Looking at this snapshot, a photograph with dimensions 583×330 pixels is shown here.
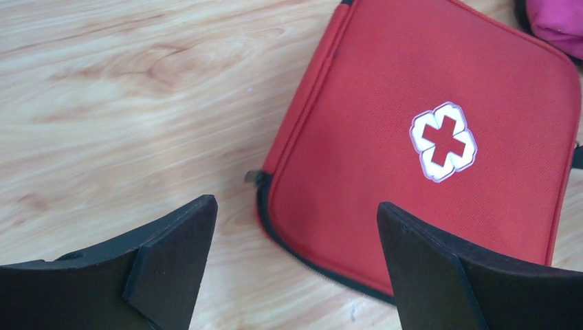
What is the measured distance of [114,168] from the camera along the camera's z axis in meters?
0.280

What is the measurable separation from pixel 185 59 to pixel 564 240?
479mm

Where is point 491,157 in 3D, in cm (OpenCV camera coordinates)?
(15.6, -0.8, 23.5)

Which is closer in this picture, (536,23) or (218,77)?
(218,77)

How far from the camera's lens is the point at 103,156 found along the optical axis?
0.280 m

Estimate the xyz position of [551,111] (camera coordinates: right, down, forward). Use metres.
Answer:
(0.220, -0.049, 0.253)

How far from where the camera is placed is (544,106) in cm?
25.3

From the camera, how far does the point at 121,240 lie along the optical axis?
0.293ft

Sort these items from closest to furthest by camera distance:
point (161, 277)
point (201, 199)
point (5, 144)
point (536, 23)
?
point (161, 277) < point (201, 199) < point (5, 144) < point (536, 23)

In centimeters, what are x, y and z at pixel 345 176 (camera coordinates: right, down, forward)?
(3.5, 0.6, 21.4)

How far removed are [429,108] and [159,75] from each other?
0.849 ft

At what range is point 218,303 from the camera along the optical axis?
0.277 m

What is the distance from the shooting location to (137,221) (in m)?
0.276

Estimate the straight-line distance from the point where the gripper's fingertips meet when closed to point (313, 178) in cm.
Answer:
6.3

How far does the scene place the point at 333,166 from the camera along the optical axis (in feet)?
0.701

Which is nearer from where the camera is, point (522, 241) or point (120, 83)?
point (522, 241)

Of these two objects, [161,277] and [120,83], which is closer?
[161,277]

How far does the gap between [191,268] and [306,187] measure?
10.6 cm

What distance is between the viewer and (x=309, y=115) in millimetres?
218

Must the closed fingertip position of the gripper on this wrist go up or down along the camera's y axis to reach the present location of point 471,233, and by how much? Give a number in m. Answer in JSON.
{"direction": "down", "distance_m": 0.030}

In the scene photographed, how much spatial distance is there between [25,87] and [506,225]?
1.438ft

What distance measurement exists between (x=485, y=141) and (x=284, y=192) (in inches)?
6.59

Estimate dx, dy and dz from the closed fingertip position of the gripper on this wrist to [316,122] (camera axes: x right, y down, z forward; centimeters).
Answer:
(1.5, -5.2, 6.8)

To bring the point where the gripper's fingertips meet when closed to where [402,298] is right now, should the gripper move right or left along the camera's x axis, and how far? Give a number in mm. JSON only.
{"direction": "right", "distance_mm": 41}

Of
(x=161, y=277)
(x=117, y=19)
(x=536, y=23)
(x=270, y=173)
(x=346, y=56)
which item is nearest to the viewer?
(x=161, y=277)

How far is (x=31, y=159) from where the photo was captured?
0.270m

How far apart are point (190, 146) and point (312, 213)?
15.7 centimetres
